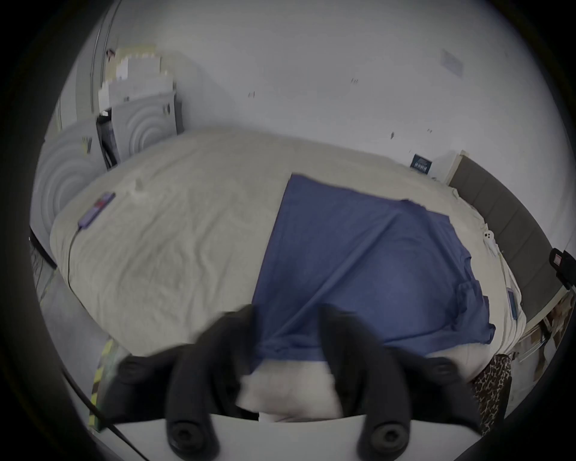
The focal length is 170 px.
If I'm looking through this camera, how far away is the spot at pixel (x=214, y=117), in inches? Depth: 39.8 in.
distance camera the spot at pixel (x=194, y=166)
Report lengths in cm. The depth is 50.2 cm.
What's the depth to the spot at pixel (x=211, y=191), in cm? The camera is 40.7 cm from the spot at pixel (x=211, y=191).
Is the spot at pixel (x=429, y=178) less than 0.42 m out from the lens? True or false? False.
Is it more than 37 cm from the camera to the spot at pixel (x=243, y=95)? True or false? True.
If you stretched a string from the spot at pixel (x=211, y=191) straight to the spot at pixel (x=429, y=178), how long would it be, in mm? Approximately 1341 mm.
